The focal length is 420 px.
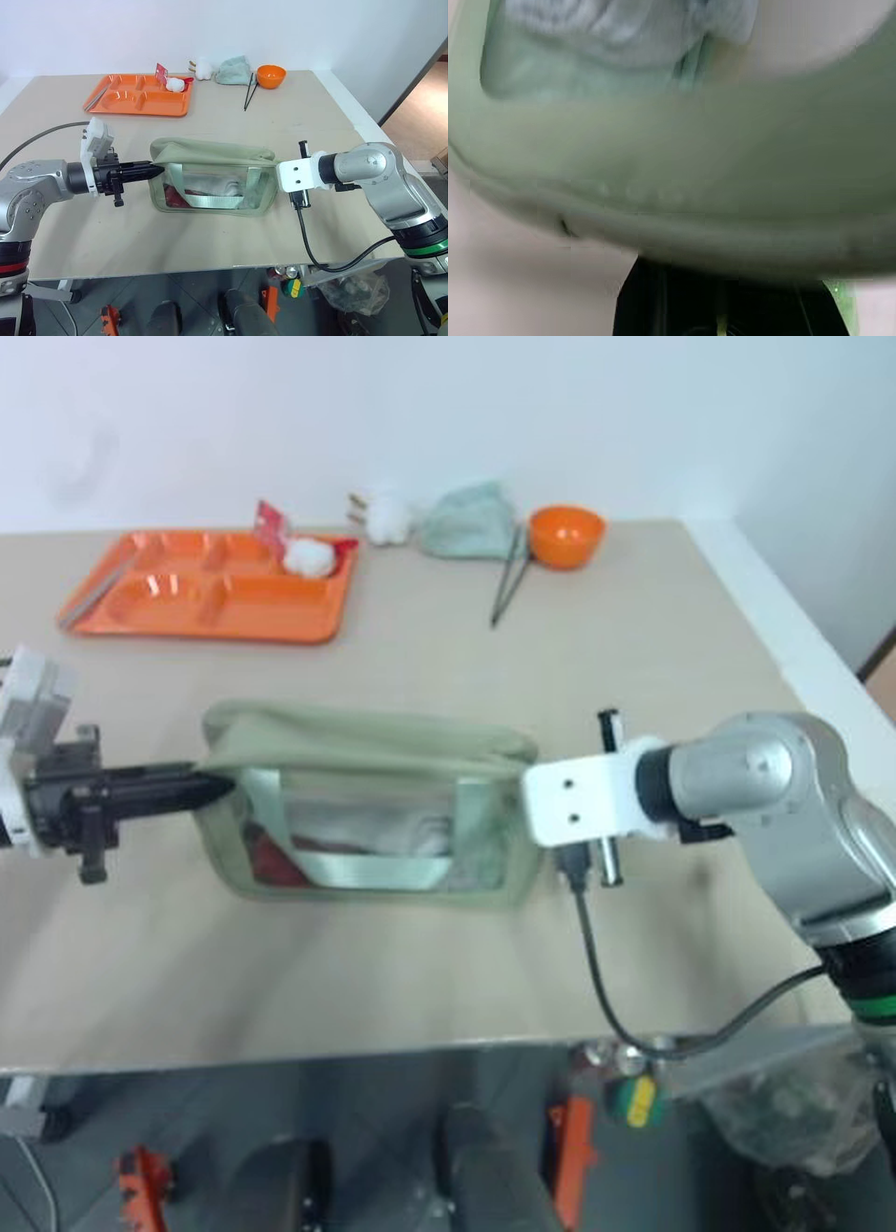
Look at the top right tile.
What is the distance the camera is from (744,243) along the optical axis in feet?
0.255

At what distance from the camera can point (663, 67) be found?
110mm

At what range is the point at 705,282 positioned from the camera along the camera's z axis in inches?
2.77

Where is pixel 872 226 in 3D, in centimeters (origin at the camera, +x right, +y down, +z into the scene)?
(4.1, 1.2, 8.4)

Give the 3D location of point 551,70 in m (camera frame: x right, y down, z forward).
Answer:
(-0.031, -0.025, 0.105)

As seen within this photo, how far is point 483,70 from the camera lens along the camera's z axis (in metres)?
0.104

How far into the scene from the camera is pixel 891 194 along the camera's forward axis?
0.089 m

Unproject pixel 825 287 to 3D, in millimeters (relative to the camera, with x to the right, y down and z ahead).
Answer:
(25, 20, 68)

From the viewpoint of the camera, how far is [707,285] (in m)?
0.070

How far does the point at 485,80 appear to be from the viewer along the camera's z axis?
0.104 metres

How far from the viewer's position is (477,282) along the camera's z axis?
0.434ft

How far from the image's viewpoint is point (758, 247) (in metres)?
0.077
